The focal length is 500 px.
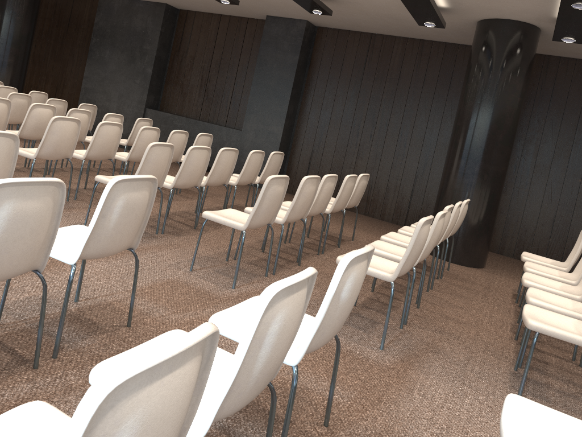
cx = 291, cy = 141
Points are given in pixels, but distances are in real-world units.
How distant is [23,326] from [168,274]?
1280 millimetres

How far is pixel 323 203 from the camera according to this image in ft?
16.4

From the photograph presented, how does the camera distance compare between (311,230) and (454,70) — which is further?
(454,70)

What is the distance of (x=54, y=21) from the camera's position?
12233mm

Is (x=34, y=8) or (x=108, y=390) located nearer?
(x=108, y=390)

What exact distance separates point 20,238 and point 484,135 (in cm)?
558

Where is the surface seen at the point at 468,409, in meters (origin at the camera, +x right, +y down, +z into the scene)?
(0.97, 1.46, 2.72)

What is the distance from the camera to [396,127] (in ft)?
28.0

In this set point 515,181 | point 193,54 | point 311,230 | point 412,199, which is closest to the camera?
point 311,230

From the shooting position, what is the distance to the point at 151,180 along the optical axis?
2.64m

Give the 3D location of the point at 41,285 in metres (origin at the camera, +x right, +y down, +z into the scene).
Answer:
(-1.55, 0.90, 3.09)

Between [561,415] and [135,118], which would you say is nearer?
[561,415]

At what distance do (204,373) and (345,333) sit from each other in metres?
2.51

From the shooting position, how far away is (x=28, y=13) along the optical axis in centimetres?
1058

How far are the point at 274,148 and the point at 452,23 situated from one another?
3.74 meters

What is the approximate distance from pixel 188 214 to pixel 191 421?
4.85 metres

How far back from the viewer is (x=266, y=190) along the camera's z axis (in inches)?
150

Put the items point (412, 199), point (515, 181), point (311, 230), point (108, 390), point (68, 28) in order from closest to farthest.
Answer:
point (108, 390) → point (311, 230) → point (515, 181) → point (412, 199) → point (68, 28)

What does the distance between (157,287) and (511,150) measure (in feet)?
16.0

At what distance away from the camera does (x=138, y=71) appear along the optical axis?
10.5 metres

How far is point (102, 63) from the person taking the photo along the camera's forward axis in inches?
431

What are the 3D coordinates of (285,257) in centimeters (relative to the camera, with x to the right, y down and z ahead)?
(-5, 115, 493)

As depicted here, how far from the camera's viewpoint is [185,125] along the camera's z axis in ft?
32.7
